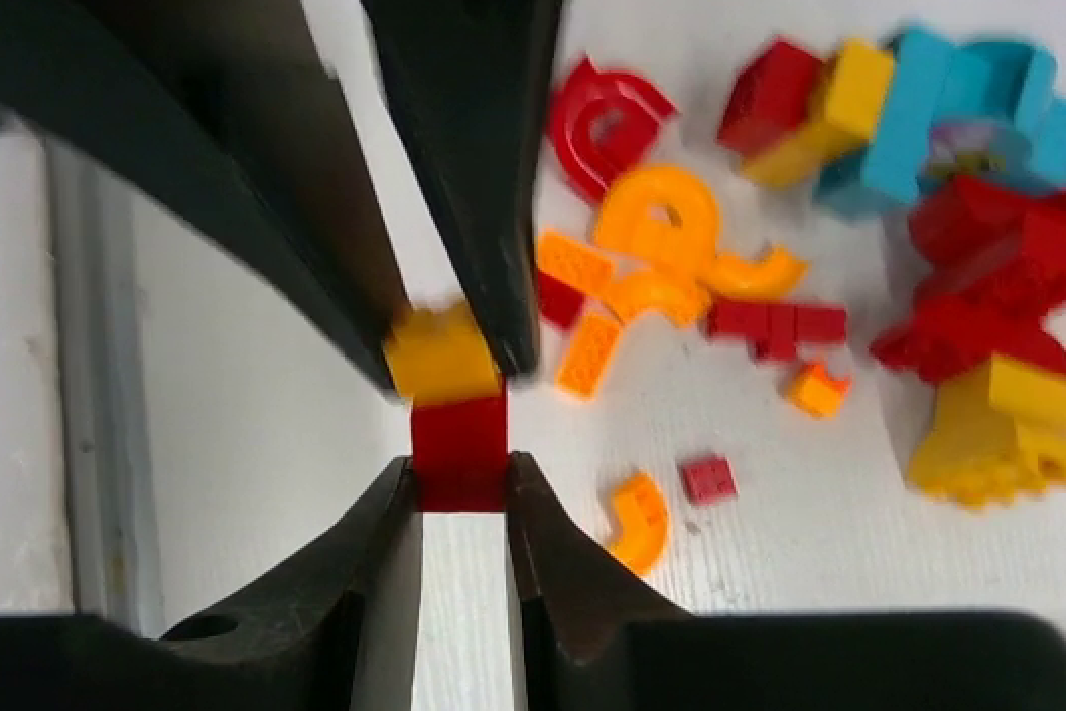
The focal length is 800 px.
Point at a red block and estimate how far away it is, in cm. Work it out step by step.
Location: (774, 87)
Endpoints: (742, 155), (796, 47)
Size in the image = √((796 − 742)² + (155 − 47)²) = 121 px
Physical size ≈ 4.2 cm
Distance = focal length × physical size ÷ size in the image = 800 × 4.2 ÷ 121 = 27.8 cm
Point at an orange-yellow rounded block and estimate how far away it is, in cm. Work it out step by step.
Location: (639, 506)
Endpoints: (617, 521), (667, 525)
Size in the image = √((667 − 617)² + (525 − 521)²) = 50 px
Physical size ≈ 1.9 cm
Distance = focal length × physical size ÷ size in the image = 800 × 1.9 ÷ 50 = 30.4 cm
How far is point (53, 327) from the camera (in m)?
0.31
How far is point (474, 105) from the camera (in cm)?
8.5
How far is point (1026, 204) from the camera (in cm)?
28.4
